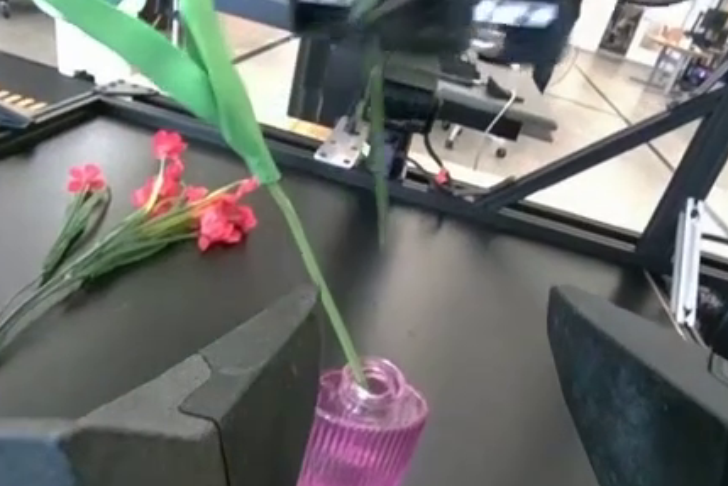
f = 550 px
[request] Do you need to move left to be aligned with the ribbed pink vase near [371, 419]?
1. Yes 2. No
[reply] 1
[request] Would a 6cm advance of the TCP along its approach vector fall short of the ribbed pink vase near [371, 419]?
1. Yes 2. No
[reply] 1
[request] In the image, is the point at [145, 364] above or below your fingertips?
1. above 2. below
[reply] 2
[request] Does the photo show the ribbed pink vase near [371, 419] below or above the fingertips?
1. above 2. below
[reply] 2
